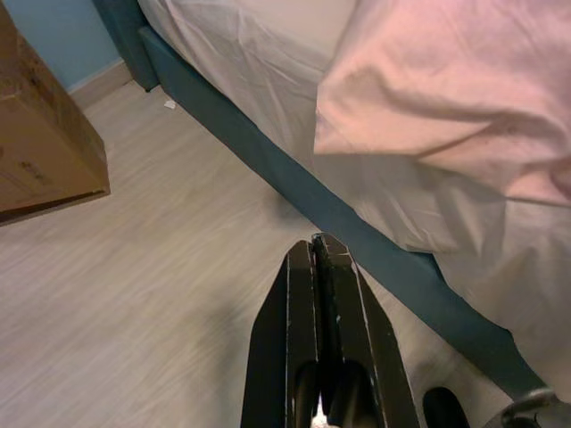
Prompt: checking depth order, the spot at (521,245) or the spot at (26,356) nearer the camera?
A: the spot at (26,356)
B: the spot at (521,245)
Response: B

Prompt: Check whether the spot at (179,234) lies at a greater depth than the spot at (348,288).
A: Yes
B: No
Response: A

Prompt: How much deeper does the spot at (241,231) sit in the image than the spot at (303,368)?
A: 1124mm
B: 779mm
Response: B

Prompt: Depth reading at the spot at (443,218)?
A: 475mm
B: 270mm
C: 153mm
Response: A

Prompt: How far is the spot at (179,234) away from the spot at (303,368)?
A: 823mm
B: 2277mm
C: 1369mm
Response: A

